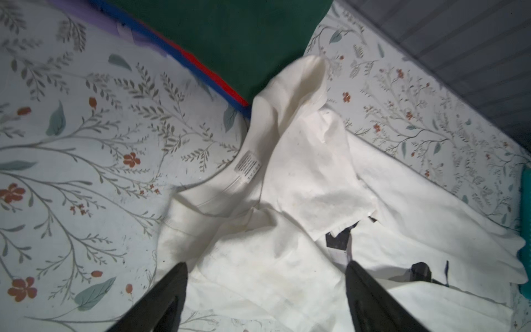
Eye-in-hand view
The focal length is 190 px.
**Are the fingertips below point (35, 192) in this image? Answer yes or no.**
yes

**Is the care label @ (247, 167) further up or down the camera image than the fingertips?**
up

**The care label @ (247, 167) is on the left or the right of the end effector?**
left

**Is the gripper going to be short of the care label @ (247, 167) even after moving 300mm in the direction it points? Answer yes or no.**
no

